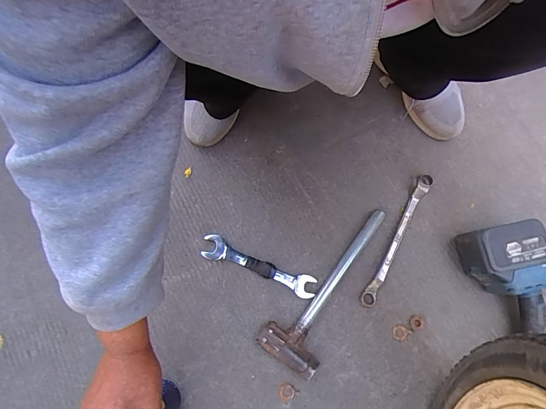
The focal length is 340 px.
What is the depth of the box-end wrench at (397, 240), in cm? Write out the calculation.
Edges: (427, 175), (364, 306)
Actual size across the view ≈ 24.5 cm
Size in pixels = √((427 - 364)² + (306 - 175)²) = 145 px
Depth = focal length · actual size / size in pixels = 340 · 24.5 / 145 = 57.4 cm
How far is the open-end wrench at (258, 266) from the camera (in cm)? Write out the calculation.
Edges: (203, 236), (316, 283)
Actual size across the view ≈ 20.1 cm
Size in pixels = √((316 - 203)² + (283 - 236)²) = 122 px
Depth = focal length · actual size / size in pixels = 340 · 20.1 / 122 = 56.0 cm
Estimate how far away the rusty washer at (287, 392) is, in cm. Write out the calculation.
Edges: (287, 383), (287, 402)
Actual size across the view ≈ 2.9 cm
Size in pixels = 402 - 383 = 19 px
Depth = focal length · actual size / size in pixels = 340 · 2.9 / 19 = 51.9 cm
